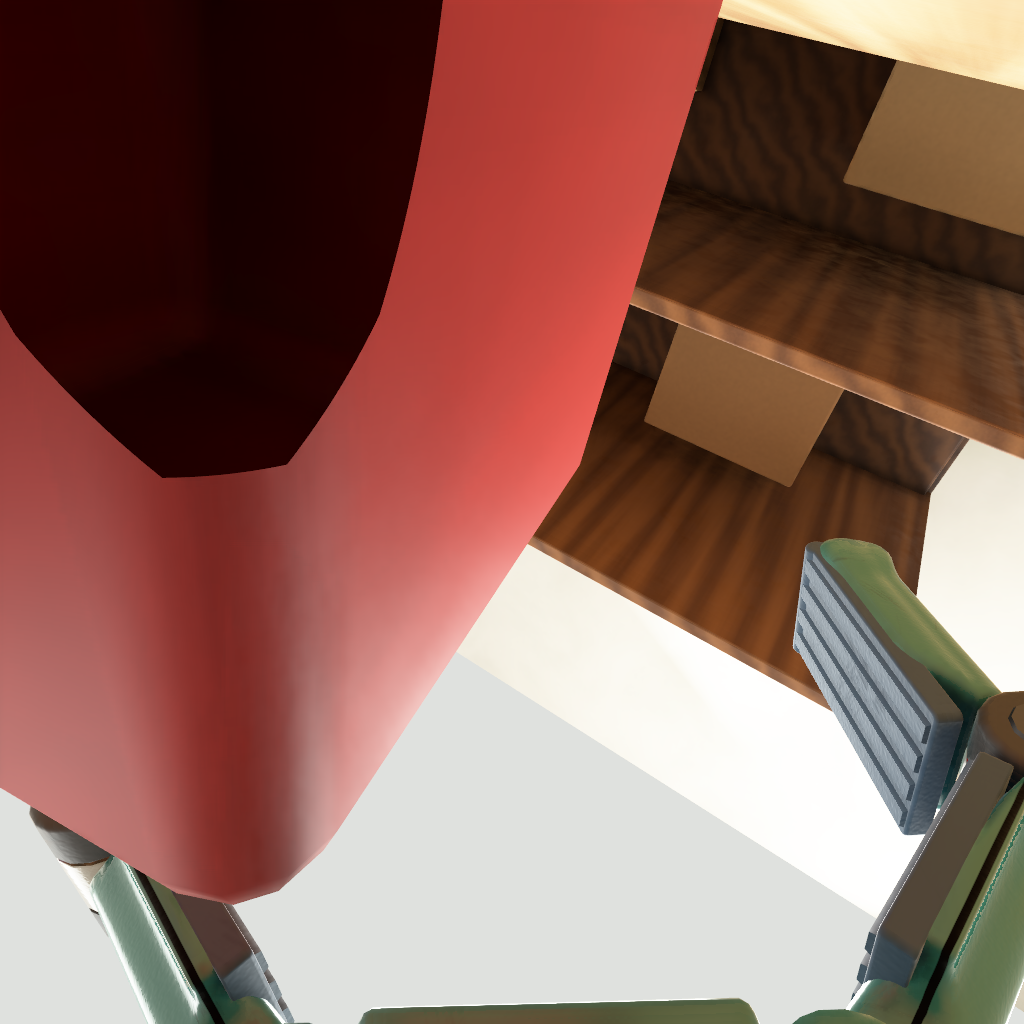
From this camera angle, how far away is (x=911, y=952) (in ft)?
0.209

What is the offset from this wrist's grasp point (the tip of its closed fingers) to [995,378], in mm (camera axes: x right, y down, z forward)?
(430, -140, 480)

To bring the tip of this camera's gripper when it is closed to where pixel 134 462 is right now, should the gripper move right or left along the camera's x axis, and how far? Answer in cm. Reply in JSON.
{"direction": "left", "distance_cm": 1.7}

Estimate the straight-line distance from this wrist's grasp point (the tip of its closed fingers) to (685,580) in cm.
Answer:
70.9

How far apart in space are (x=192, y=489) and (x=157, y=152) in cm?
7.3

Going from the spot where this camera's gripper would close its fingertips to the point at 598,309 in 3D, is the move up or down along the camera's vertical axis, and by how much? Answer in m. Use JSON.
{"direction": "up", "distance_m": 0.033}

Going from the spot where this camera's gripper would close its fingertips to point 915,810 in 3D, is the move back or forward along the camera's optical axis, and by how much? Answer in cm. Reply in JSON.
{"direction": "back", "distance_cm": 4.0}

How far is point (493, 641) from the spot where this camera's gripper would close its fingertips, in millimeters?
1977

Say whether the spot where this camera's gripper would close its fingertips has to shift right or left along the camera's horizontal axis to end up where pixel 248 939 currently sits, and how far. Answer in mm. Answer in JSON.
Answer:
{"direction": "left", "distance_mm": 35}

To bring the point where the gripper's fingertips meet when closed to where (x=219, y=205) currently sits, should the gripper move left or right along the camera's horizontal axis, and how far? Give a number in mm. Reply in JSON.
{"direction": "left", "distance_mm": 40}

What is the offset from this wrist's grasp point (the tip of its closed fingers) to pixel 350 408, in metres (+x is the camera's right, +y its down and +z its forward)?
(-0.012, -0.022, -0.115)

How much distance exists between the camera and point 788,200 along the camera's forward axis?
40.06 inches

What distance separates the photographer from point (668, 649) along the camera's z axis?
173.1cm

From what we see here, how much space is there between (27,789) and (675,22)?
0.051 meters

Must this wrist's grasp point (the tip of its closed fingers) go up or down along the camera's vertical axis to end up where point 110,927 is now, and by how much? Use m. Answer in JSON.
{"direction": "down", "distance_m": 0.031}

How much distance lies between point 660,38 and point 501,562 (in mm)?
33

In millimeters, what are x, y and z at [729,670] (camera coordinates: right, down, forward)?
(531, 387, 1661)

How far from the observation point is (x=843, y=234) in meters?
1.000

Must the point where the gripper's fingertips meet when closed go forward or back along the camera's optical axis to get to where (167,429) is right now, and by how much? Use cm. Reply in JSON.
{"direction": "back", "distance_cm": 6.4}

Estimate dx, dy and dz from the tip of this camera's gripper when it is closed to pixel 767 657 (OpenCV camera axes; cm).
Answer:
(27.0, 13.8, 60.2)
